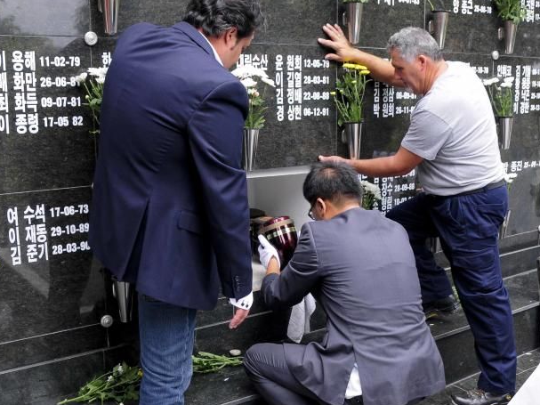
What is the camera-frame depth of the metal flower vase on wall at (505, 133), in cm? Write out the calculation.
Edges: (505, 116), (503, 150)
Real span parallel to the image plane ≈ 21.5 cm
Span in the image = √((505 - 503)² + (150 - 116)²) = 34 px
Focal length ≈ 690 px
Distance = focal length · real span / span in the image = 690 · 21.5 / 34 = 436.3 cm
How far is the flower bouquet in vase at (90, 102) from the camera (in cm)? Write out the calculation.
Edges: (100, 67), (91, 133)
Real span parallel to the image plane ≈ 27.5 cm
Span in the image = √((100 - 91)² + (133 - 67)²) = 67 px
Distance = focal length · real span / span in the image = 690 · 27.5 / 67 = 283.2 cm
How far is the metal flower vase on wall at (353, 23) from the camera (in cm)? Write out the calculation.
Edges: (354, 1), (352, 44)
Real span parallel to the image plane ≈ 22.6 cm
Span in the image = √((354 - 352)² + (44 - 1)²) = 43 px
Distance = focal length · real span / span in the image = 690 · 22.6 / 43 = 362.7 cm
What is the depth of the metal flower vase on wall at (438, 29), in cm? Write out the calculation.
Edges: (446, 10), (441, 48)
Real span parallel to the image plane ≈ 22.1 cm
Span in the image = √((446 - 441)² + (48 - 10)²) = 38 px
Distance = focal length · real span / span in the image = 690 · 22.1 / 38 = 401.3 cm
